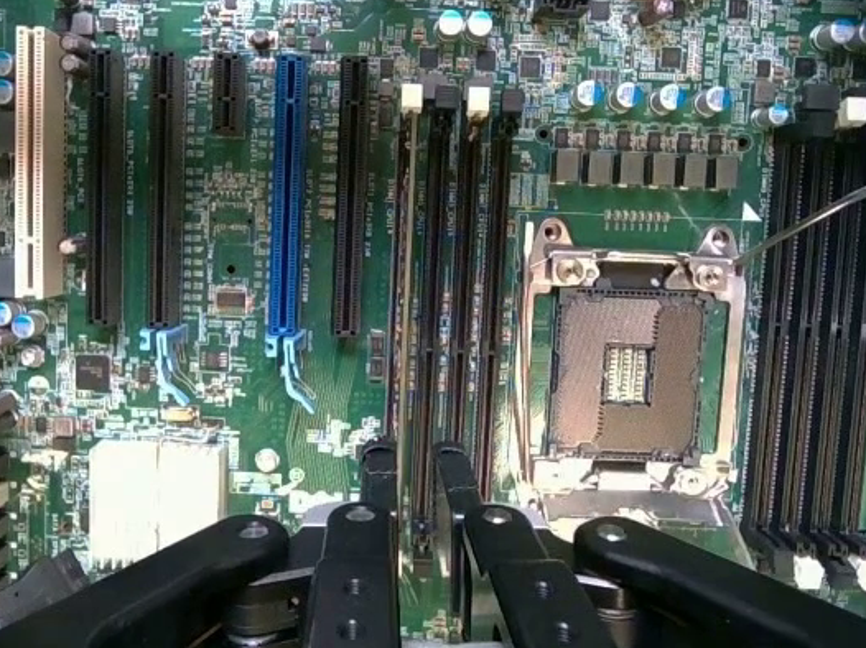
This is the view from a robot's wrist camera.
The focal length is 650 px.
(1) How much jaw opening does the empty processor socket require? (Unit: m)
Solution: 0.048 m
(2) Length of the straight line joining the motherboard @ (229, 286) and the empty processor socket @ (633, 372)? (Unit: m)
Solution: 0.139 m
